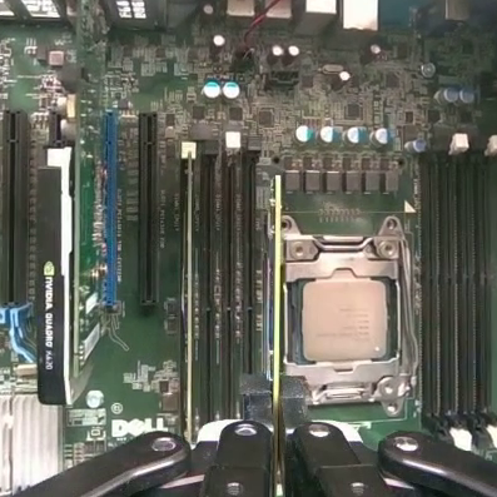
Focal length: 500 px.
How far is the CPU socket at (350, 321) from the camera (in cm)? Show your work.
Real size ≈ 8.3 cm
Edges: (349, 237), (351, 402)
Size in the image = √((351 - 349)² + (402 - 237)²) = 165 px
Distance = focal length · real size / size in the image = 500 · 8.3 / 165 = 25.2 cm
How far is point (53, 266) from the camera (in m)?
0.167
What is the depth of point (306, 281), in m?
0.246
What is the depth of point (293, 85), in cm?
24.8
